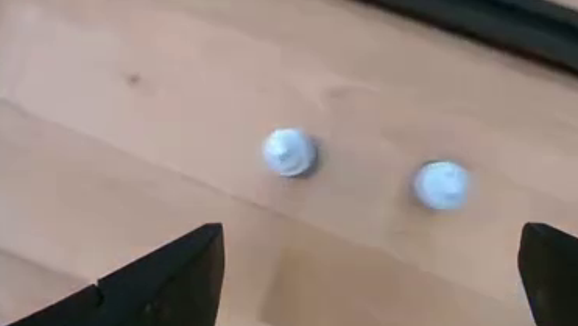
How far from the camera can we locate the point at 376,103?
0.22 meters

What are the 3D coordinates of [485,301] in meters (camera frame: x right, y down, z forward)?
(0.084, 0.059, 0.212)

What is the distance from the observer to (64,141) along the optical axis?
0.768 ft

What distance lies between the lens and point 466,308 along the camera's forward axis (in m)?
0.21

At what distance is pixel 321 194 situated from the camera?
0.22 meters

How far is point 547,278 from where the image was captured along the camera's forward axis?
3.26 inches

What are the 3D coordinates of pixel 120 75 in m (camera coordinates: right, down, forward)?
(-0.076, -0.040, 0.232)

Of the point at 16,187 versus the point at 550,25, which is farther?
the point at 16,187

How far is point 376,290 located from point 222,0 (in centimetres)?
14.5

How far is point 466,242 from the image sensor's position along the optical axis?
214 mm

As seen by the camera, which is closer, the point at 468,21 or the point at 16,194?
the point at 468,21

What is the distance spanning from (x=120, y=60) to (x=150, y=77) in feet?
0.05

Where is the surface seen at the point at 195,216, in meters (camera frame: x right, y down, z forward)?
(-0.041, 0.024, 0.227)

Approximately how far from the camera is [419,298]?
0.21 metres

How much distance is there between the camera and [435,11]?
0.671 ft

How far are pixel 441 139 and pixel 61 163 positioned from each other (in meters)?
0.17

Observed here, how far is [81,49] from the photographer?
0.769 feet

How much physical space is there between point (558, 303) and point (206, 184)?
169mm

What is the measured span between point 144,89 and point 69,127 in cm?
3.9

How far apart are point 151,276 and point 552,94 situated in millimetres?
195
